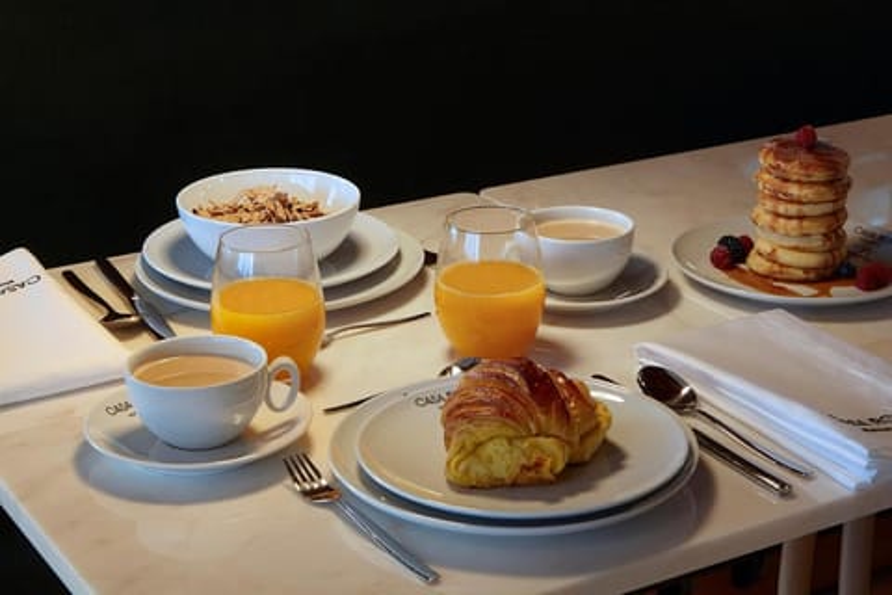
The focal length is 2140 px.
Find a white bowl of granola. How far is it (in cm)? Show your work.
Pixel: (270, 205)
Endpoints: (177, 205), (357, 205)
Apparent size = 357 - 177 = 180 px
Physical size: about 16.7 cm
Depth = focal length * physical size / apparent size = 2140 * 16.7 / 180 = 198.5 cm
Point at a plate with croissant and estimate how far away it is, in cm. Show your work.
Pixel: (517, 445)
Endpoints: (339, 437), (695, 449)
Apparent size = sqrt((695 - 339)^2 + (449 - 437)^2) = 356 px
Physical size: about 25.5 cm
Depth = focal length * physical size / apparent size = 2140 * 25.5 / 356 = 153.3 cm
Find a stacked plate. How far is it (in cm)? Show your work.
Pixel: (508, 512)
Endpoints: (333, 463), (690, 471)
Apparent size = sqrt((690 - 333)^2 + (471 - 463)^2) = 357 px
Physical size: about 25.6 cm
Depth = focal length * physical size / apparent size = 2140 * 25.6 / 357 = 153.5 cm
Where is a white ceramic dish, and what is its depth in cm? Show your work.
Pixel: (474, 521)
Endpoints: (329, 462), (668, 499)
Apparent size = sqrt((668 - 329)^2 + (499 - 462)^2) = 341 px
Physical size: about 24.1 cm
Depth = focal length * physical size / apparent size = 2140 * 24.1 / 341 = 151.2 cm
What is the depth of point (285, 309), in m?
1.73
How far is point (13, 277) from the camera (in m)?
1.94
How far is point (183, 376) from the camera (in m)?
1.62
